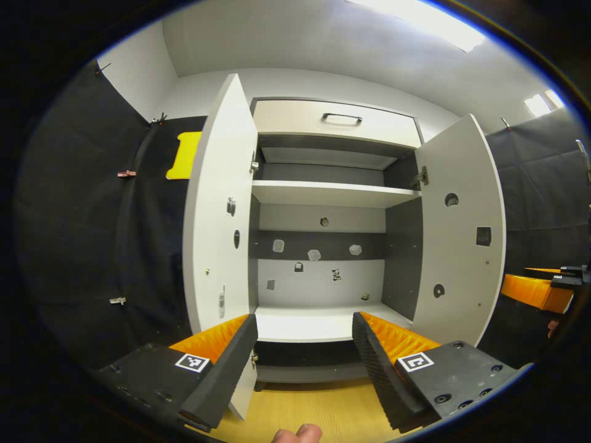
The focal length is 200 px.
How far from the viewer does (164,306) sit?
749mm

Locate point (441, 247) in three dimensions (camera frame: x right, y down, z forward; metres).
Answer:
(0.351, 0.068, 0.376)

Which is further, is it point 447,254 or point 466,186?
point 447,254

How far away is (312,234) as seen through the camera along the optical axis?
2.537ft

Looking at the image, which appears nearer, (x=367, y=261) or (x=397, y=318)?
(x=397, y=318)

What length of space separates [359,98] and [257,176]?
47.74 inches

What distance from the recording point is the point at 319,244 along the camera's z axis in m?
0.768

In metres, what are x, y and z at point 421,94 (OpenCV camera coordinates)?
(1.257, -1.496, 1.289)

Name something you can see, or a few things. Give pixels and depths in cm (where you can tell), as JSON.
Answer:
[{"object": "wooden floor", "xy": [317, 409]}, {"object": "top drawer", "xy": [337, 120], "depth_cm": 49.8}, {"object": "shoe cabinet", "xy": [320, 246], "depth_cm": 76.7}]

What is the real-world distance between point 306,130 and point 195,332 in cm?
55.8

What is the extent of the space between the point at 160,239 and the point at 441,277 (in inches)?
42.52

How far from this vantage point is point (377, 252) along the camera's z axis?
2.482 ft

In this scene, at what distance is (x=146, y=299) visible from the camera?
72.7cm

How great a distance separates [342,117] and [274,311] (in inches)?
31.22

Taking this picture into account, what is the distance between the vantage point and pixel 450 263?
0.335 m

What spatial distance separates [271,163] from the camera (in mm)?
770

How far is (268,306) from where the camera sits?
28.94 inches

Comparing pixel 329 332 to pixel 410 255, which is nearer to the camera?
pixel 329 332
